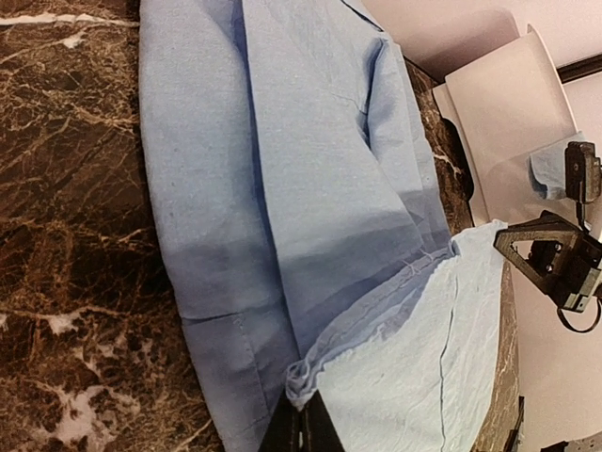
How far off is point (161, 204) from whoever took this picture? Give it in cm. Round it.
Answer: 11
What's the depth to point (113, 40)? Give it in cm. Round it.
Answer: 11
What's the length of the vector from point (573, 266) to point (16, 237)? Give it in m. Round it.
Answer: 0.38
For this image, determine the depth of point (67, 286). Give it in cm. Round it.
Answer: 9
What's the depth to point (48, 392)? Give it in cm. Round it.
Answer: 8
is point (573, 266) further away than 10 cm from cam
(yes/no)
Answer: Yes.
